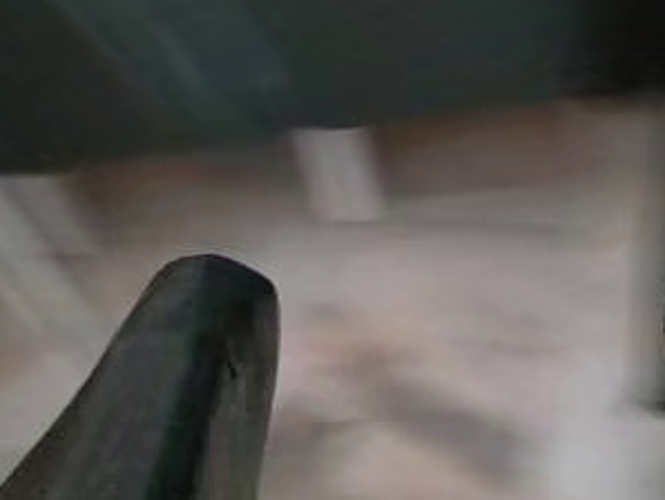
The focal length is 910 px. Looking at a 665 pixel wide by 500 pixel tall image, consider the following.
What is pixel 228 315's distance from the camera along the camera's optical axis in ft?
0.28

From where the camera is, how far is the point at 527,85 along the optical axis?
2.939 feet

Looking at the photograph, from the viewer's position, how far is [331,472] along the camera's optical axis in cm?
90.2

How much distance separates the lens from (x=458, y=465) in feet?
2.86

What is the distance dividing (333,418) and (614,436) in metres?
0.28

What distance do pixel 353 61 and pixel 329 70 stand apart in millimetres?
26

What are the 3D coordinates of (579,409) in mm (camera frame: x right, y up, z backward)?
(243, -156, -878)

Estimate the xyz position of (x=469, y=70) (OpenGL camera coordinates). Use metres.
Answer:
(0.137, 0.177, -0.889)

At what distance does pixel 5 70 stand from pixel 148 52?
0.14m

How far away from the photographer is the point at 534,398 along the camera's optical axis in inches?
35.44

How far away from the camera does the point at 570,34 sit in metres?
0.85

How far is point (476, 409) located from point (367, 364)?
5.33 inches

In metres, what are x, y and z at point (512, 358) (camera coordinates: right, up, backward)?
(0.188, -0.112, -0.938)

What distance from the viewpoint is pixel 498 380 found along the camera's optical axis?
36.44 inches

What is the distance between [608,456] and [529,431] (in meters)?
0.08

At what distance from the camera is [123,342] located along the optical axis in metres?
0.08

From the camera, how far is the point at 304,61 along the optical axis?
0.90 m
